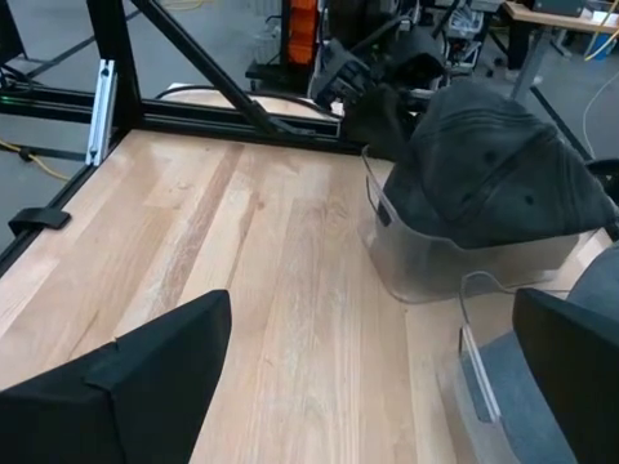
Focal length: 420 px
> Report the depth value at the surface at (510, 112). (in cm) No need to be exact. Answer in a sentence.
From where the picture was taken, the surface at (510, 112) is about 35 centimetres away.
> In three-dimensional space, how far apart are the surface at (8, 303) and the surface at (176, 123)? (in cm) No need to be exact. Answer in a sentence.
In the real scene, the surface at (8, 303) and the surface at (176, 123) are separated by 36 centimetres, point to point.
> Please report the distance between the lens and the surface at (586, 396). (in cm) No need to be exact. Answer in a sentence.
Relative to the camera, the surface at (586, 396) sits at a depth of 8 centimetres.
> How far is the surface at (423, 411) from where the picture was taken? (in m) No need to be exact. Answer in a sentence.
The surface at (423, 411) appears at a camera distance of 0.36 metres.
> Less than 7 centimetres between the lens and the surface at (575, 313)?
no
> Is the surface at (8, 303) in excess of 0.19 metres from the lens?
yes
